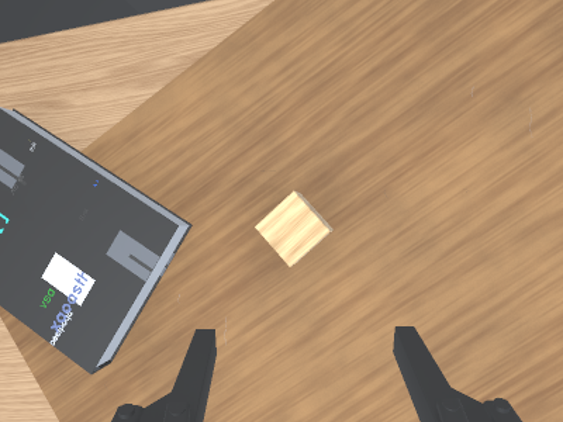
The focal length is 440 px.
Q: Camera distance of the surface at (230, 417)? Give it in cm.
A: 32.3
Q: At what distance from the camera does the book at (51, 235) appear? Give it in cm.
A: 32.1
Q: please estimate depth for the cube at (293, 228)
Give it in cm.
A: 28.2
